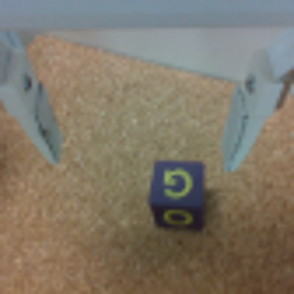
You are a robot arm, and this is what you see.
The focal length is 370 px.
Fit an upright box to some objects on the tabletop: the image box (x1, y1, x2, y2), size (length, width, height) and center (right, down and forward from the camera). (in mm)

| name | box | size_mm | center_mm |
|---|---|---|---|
| purple letter cube | [150, 161, 203, 231] | [34, 33, 36] | [21, 34, 250] |

